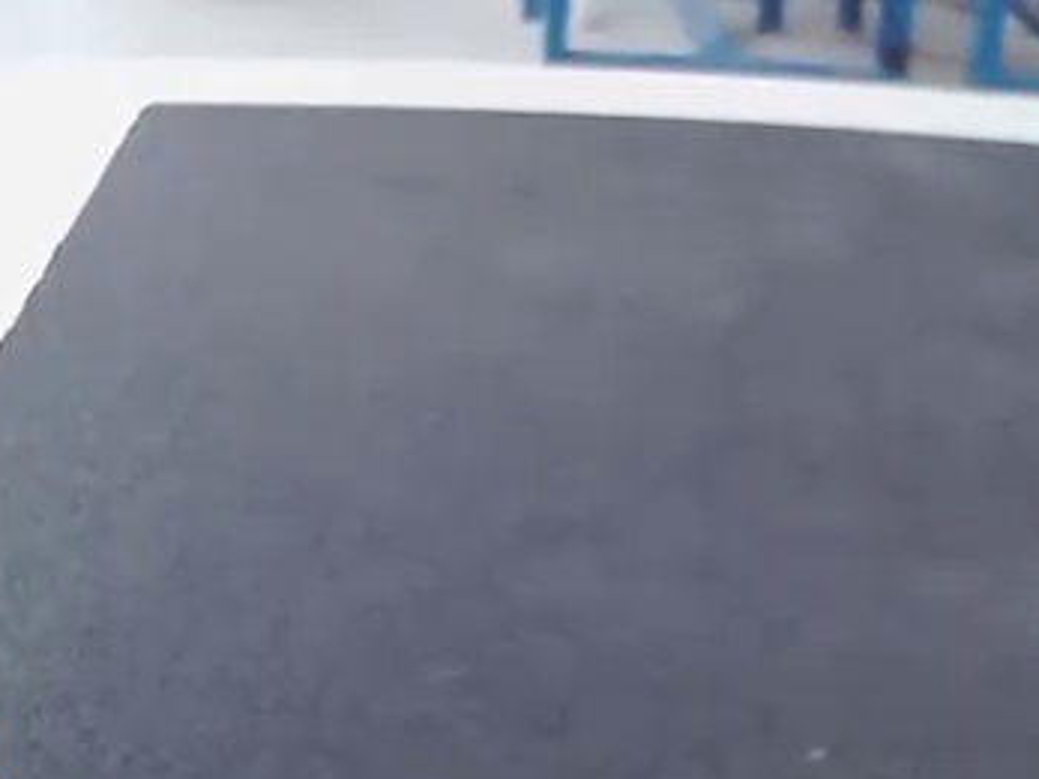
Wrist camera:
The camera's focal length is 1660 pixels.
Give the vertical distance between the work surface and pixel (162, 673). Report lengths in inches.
0.0
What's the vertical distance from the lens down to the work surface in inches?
10.7
